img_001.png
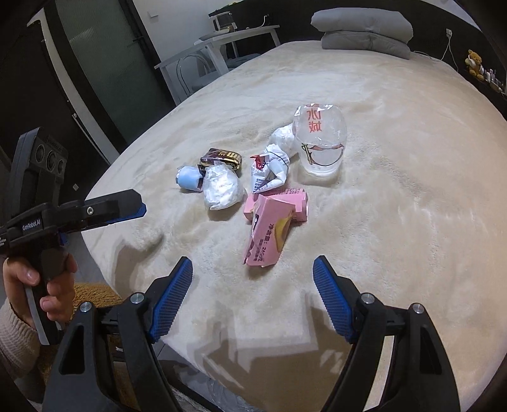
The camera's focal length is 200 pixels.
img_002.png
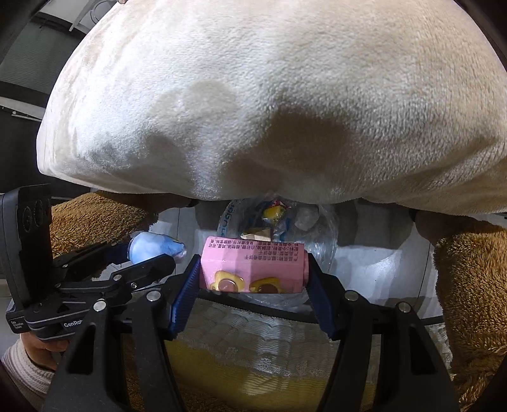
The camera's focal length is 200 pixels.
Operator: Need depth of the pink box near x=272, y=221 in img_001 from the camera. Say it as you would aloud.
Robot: one hundred sixty-two millimetres
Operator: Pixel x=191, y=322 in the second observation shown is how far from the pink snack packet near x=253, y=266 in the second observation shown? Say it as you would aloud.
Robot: three hundred twenty-seven millimetres
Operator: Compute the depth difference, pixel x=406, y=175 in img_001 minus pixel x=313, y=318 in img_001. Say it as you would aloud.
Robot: forty-four millimetres
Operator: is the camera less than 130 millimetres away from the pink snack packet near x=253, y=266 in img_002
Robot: yes
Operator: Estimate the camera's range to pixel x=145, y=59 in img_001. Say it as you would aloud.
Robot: one thousand twelve millimetres
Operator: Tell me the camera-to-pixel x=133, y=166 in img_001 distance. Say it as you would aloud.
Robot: three hundred ninety-nine millimetres
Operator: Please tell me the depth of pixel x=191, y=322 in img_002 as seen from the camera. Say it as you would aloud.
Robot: three hundred thirty-two millimetres
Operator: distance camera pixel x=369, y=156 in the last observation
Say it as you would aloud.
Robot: sixty-seven millimetres
